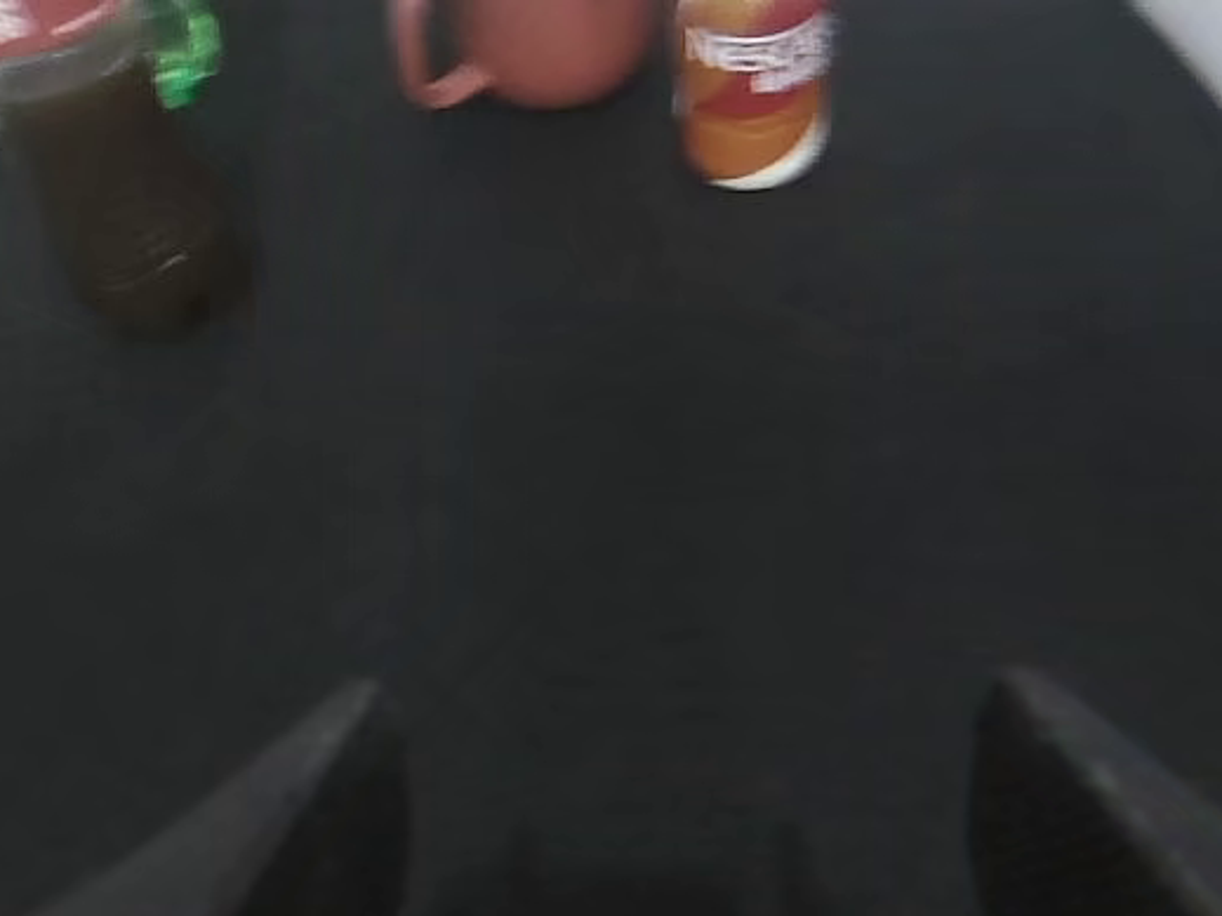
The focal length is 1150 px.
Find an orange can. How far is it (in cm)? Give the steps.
Pixel: (752, 90)
Opposite edges: (674, 96), (827, 96)
Span in pixels = 827 - 674 = 153 px
Physical span ≈ 5.2 cm
Depth = focal length * physical span / span in pixels = 1150 * 5.2 / 153 = 39.1 cm
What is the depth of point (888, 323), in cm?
36.4
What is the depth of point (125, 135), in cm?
34.0
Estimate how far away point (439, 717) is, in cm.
29.4
